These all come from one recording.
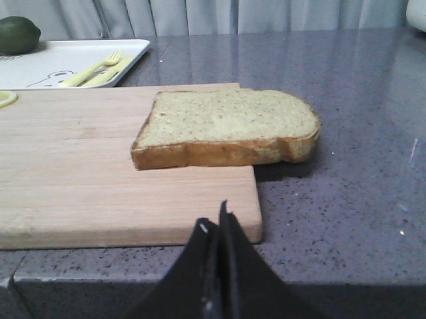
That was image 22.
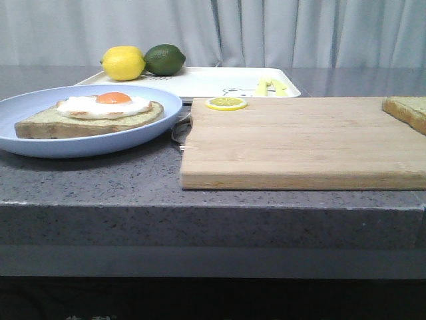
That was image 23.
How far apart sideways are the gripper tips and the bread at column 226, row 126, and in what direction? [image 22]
8 millimeters to the right
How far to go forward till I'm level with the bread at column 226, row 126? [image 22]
150 millimeters
